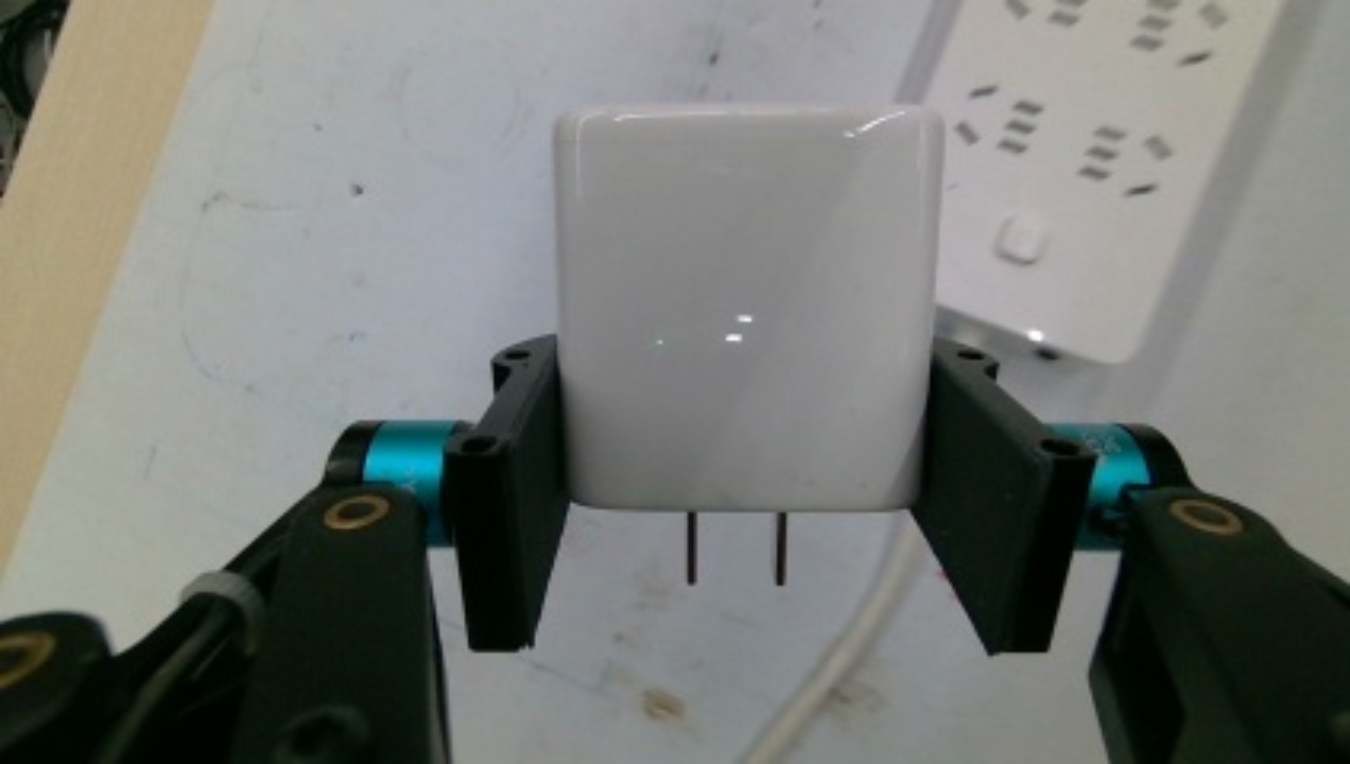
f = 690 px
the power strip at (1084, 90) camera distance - 21.0 centimeters
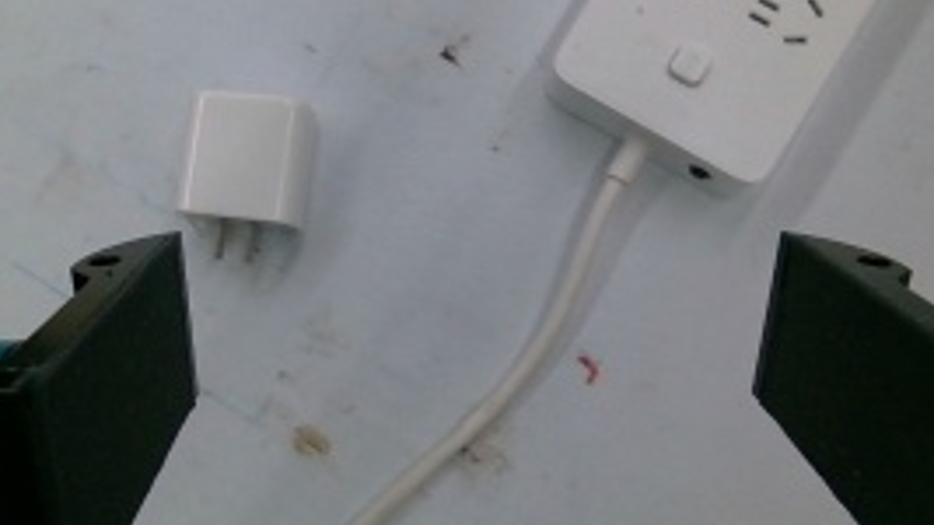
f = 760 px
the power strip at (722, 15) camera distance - 26.9 centimeters
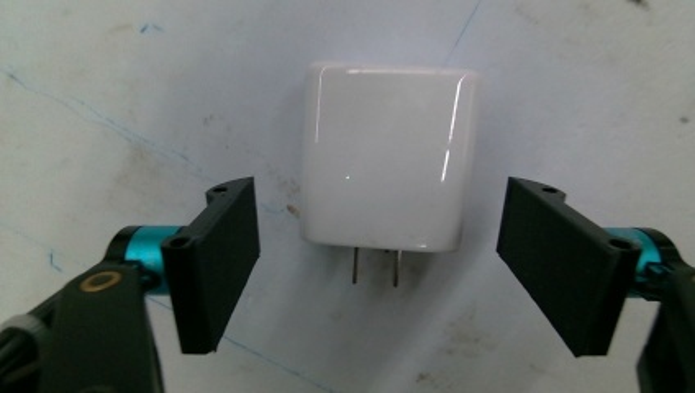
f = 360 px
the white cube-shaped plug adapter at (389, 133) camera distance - 9.6 centimeters
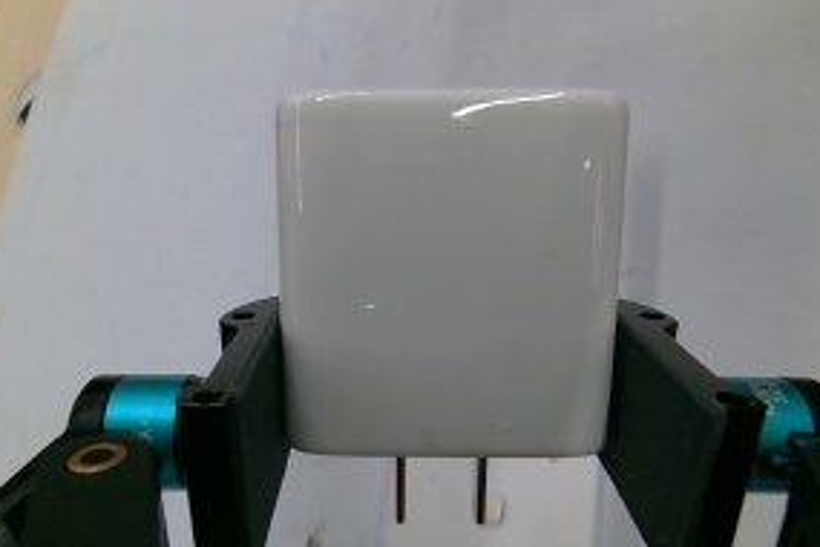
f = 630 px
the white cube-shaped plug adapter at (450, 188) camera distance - 8.1 centimeters
